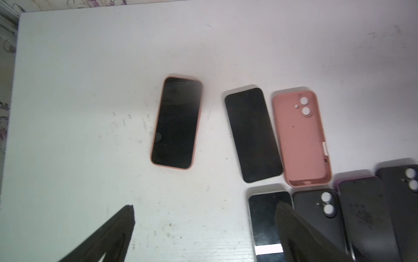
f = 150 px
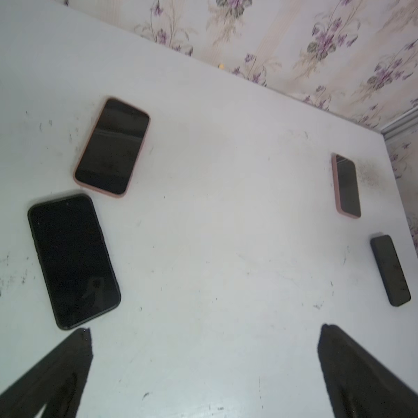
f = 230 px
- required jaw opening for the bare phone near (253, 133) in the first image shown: 2.7 inches.
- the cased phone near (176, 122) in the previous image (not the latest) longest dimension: 5.9 inches.
